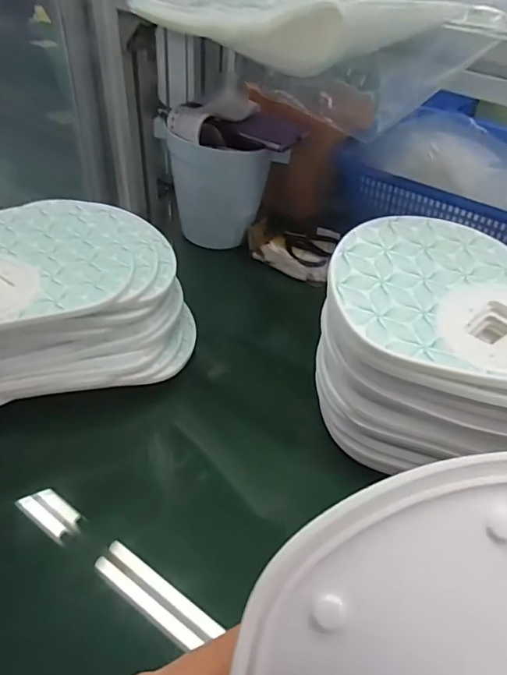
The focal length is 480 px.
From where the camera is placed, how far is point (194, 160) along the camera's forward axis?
1.849 ft

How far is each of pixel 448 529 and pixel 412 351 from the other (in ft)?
0.653

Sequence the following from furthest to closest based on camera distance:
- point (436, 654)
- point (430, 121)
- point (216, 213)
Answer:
point (430, 121) > point (216, 213) > point (436, 654)

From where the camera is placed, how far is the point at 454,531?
0.120 meters

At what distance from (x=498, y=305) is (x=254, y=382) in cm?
70.5

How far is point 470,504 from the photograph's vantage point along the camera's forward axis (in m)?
0.121

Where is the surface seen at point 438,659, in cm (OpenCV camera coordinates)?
(4.4, 7.7, 11.5)

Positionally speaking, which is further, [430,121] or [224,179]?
[430,121]

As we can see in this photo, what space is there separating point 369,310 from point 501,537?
0.220 meters

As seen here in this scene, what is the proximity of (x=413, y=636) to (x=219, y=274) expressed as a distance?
63.2 centimetres

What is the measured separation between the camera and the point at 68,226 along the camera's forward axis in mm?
462

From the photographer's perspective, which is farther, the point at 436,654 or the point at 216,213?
the point at 216,213

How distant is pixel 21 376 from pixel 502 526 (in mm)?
393

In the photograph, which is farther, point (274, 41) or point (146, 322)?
point (146, 322)

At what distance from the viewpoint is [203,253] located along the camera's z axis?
27.69 inches

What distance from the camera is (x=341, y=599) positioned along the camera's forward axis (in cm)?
11.7

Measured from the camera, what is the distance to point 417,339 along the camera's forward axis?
1.043 ft

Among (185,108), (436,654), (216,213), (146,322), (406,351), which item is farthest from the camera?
(216,213)

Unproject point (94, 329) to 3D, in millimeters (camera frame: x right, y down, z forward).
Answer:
(-136, -7, 411)

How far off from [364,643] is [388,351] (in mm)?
210

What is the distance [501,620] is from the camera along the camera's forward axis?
117 millimetres

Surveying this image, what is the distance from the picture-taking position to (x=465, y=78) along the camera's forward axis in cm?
33.5

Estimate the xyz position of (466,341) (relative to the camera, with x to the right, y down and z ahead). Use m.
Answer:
(0.143, 0.002, 0.324)
